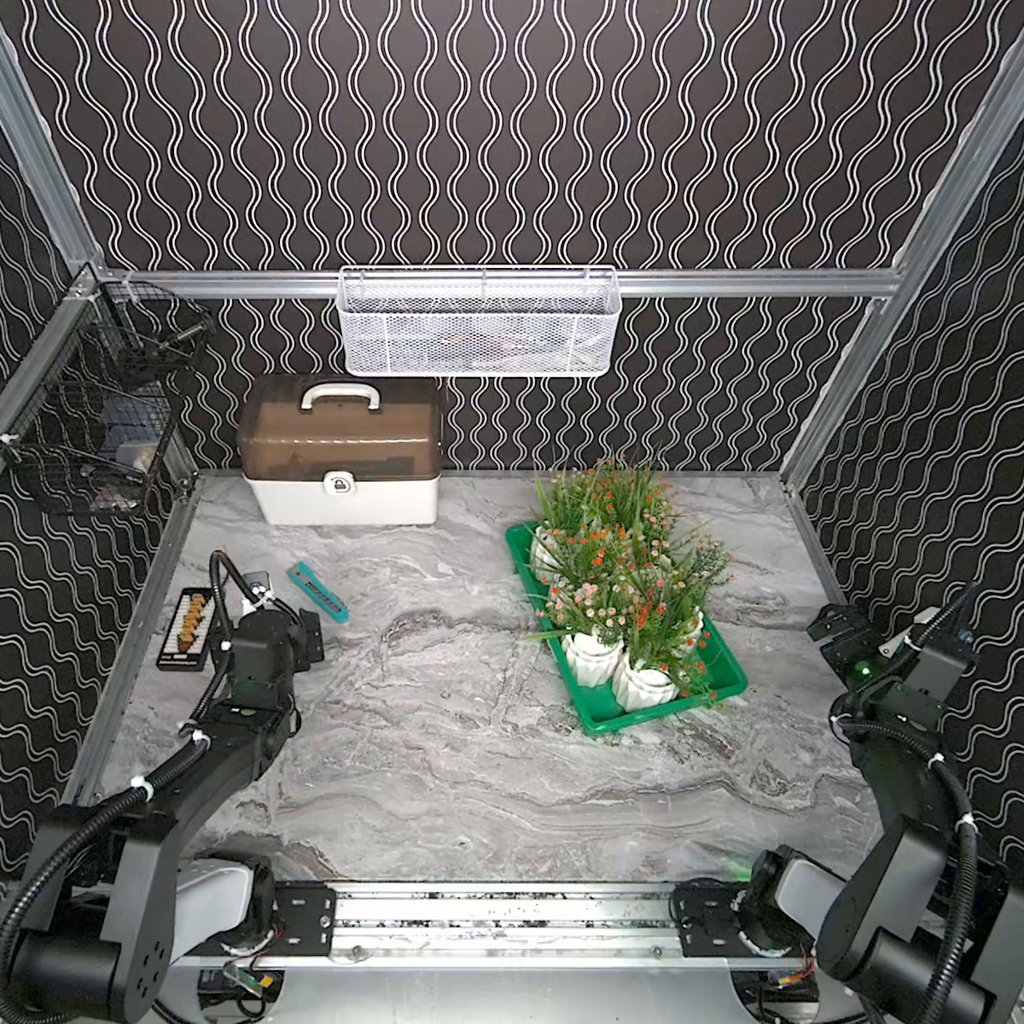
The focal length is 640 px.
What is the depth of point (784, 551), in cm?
111.2
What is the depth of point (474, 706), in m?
0.931
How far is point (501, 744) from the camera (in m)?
0.897
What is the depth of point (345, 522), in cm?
112.9
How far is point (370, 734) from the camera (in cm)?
90.6
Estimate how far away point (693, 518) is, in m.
1.163
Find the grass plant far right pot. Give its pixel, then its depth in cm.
(659, 659), 88.5 cm
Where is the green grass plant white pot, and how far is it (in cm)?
(569, 509), 100.5 cm
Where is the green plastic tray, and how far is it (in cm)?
(716, 672), 95.0 cm
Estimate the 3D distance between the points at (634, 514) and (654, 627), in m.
0.188
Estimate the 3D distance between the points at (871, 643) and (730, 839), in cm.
30.6
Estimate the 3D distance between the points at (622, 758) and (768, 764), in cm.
20.0
